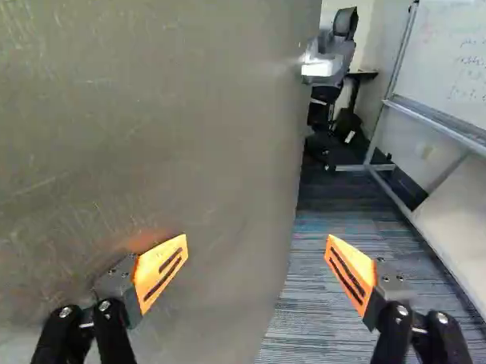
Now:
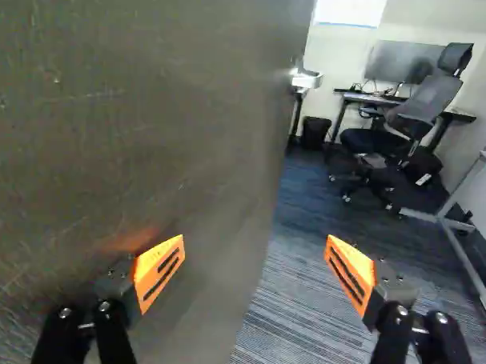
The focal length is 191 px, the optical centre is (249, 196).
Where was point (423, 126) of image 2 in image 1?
[333, 90]
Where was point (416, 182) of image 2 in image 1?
[345, 141]
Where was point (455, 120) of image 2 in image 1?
[362, 79]
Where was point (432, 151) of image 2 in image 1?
[353, 111]
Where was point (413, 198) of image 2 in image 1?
[344, 155]
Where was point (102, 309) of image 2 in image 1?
on the gripper
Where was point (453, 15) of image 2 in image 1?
out of view
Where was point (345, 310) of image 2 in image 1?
[307, 265]
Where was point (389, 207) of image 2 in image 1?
[327, 168]
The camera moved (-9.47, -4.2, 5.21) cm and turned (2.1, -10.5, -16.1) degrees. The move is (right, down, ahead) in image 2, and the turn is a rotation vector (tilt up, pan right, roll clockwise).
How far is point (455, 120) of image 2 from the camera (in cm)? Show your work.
Match in image 1: (362, 79)
Lens distortion: too large to triangulate
Estimated depth ≈ 204.4 cm
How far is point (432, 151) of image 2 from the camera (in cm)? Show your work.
Match in image 1: (353, 111)
Lens distortion: small
Without the rotation = (353, 111) rotated by (-2.1, 10.5, 16.1) degrees = (424, 149)
Parallax in x = 424 - 432 = -8 px, too small to triangulate
Estimated depth ≈ 230.1 cm
